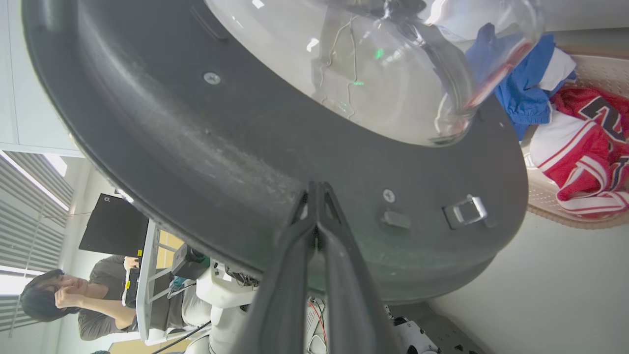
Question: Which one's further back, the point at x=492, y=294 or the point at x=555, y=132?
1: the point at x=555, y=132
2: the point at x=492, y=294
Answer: 2

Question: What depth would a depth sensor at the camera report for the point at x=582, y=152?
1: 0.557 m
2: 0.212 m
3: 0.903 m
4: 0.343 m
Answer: 4

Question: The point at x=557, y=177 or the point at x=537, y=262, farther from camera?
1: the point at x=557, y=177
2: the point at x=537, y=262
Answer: 2

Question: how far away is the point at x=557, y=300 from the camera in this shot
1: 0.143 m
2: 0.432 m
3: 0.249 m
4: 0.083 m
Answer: 2

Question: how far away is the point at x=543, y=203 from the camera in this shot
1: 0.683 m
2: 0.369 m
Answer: 2

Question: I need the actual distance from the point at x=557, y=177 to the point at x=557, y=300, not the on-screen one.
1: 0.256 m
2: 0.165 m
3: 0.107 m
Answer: 1

